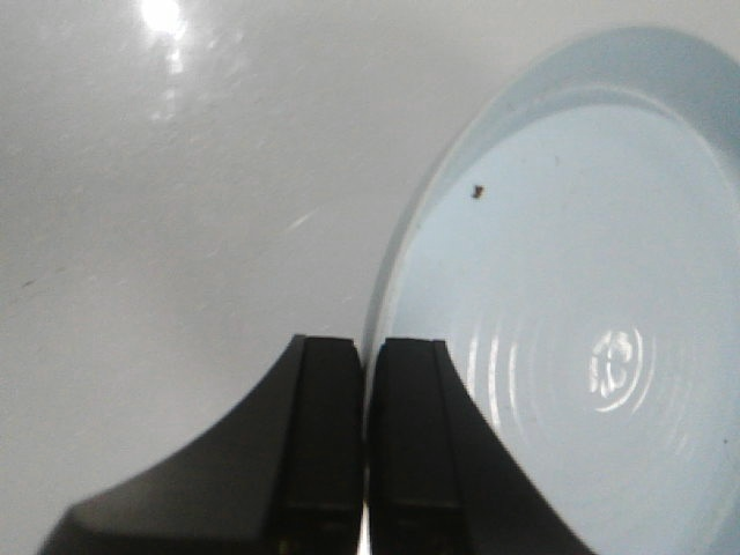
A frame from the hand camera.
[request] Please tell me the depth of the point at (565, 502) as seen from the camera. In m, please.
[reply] Approximately 0.172 meters.
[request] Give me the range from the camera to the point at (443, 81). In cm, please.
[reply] It's about 25.9 centimeters away.
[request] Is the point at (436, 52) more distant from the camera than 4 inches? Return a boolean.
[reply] true
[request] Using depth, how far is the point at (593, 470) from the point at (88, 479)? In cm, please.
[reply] I get 17.2 centimeters.
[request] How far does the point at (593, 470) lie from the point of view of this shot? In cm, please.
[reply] Looks like 17.6 centimeters.
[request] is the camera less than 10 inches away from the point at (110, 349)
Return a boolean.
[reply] true
